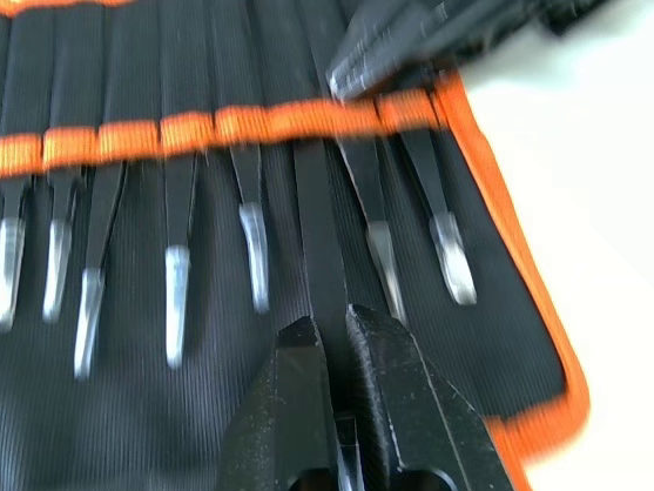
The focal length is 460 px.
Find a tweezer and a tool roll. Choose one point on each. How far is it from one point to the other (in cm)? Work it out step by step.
Tweezer: pixel (109, 176), depth ≈ 12.0 cm
Tool roll: pixel (152, 196), depth ≈ 11.9 cm
Difference in the image plane ≈ 1.2 cm
Depth difference = 12.0 - 11.9 = 0.1 cm
Straight-line distance = √(difference in the image plane² + depth difference²) = √(1.2² + 0.1²) = 1.2 cm
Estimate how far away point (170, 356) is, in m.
0.11
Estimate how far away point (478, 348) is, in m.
0.11
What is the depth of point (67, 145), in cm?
12.2
